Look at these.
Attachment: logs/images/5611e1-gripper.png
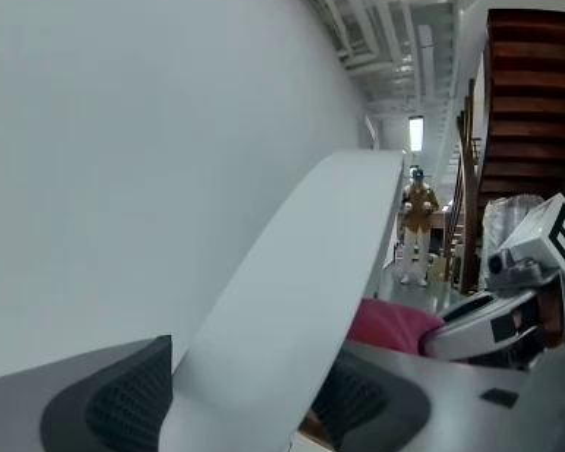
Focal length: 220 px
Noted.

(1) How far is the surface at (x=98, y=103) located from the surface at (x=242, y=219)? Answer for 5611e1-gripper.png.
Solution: Around 18.9 inches.
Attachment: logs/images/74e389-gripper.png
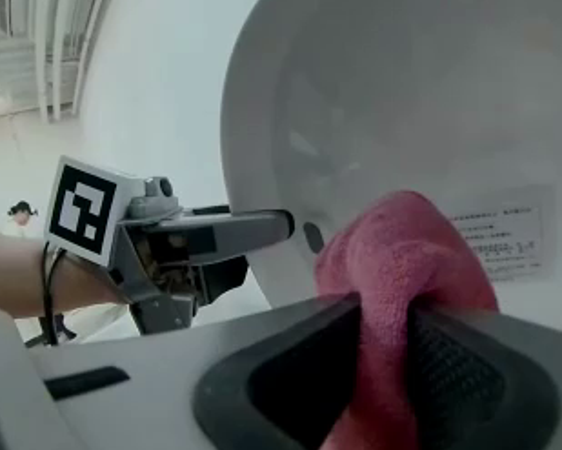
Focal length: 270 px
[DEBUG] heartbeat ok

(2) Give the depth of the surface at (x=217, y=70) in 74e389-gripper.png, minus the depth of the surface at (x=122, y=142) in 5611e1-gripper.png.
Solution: 20.9 inches.
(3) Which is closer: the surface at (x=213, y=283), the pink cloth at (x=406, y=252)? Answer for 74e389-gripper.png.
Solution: The pink cloth at (x=406, y=252).
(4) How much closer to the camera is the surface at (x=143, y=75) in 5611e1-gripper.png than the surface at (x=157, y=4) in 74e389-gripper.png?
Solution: 28.0 inches.
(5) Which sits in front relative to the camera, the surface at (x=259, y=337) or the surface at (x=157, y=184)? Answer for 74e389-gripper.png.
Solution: The surface at (x=259, y=337).
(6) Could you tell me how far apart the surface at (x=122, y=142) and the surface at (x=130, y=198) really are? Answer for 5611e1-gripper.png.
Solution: Around 4.6 inches.
